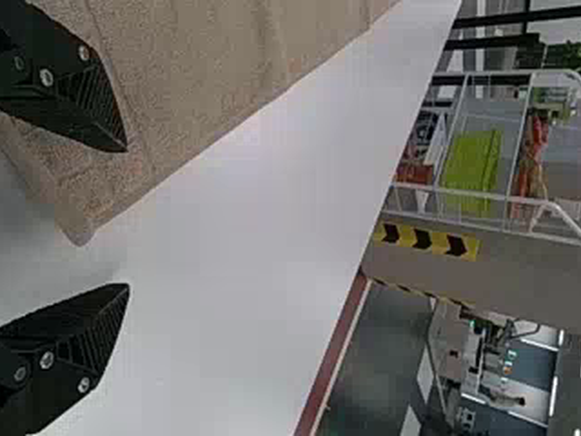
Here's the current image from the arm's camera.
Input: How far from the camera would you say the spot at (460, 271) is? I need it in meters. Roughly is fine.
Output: 2.5 meters
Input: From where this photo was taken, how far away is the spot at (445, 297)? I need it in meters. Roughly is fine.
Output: 2.8 meters
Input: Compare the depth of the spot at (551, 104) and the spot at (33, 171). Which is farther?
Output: the spot at (551, 104)
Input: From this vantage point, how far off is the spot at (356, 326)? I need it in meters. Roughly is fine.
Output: 3.3 meters
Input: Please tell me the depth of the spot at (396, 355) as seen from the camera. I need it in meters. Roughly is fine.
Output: 4.7 meters
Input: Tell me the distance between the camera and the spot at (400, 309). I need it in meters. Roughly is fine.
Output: 4.4 meters
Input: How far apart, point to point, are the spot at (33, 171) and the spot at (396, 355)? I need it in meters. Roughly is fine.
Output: 4.9 meters
